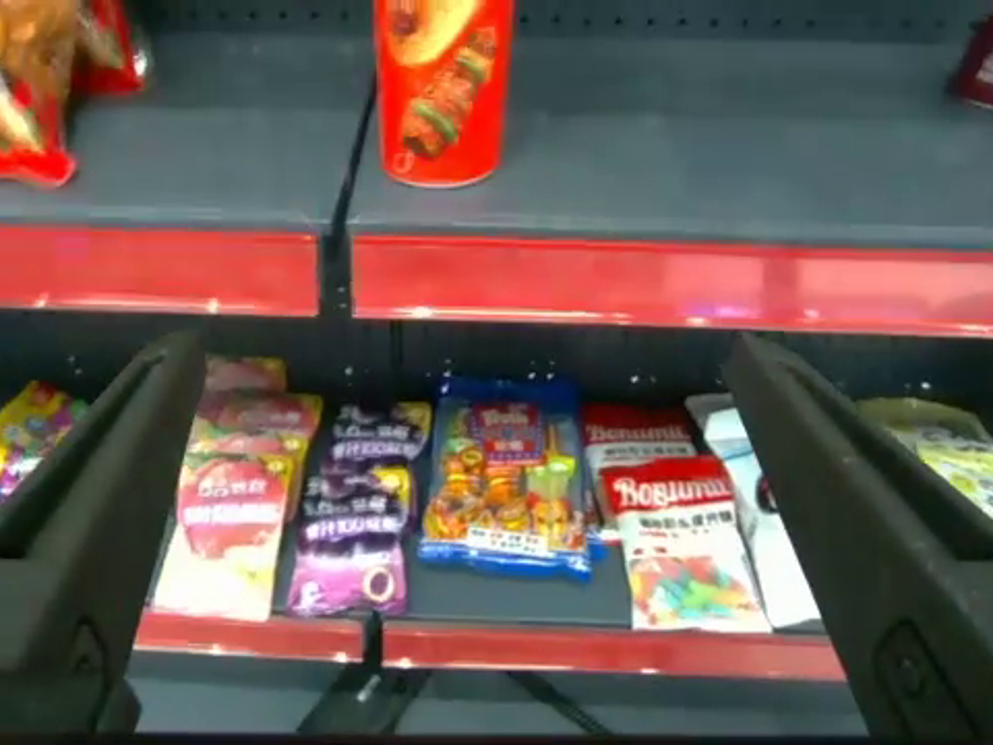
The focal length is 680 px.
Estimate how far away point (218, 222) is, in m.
0.33
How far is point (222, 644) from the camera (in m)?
0.63
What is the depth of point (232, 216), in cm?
33.3
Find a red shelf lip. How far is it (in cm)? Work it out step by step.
Position in the image: (586, 280)
Endpoints: (716, 325), (719, 244)
Size in pixels = sqrt((719 - 716)**2 + (325 - 244)**2) = 81 px
True size ~ 3.9 cm
Depth = focal length * true size / size in pixels = 680 * 3.9 / 81 = 32.7 cm
